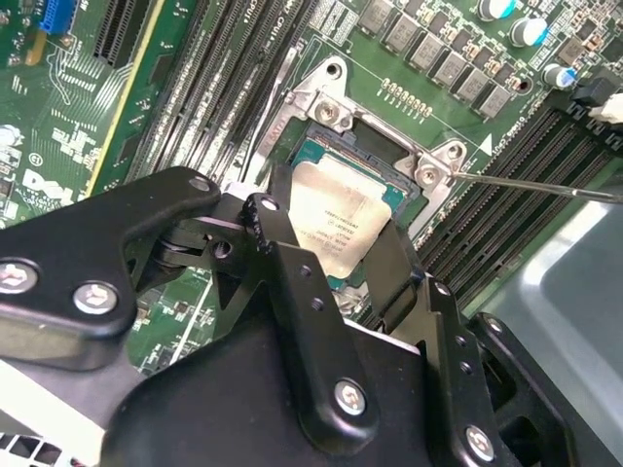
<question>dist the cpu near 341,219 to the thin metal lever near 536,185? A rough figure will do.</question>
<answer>7 centimetres</answer>
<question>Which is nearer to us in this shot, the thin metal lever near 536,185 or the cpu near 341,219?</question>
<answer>The thin metal lever</answer>
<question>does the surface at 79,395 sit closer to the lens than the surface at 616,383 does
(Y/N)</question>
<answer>Y</answer>
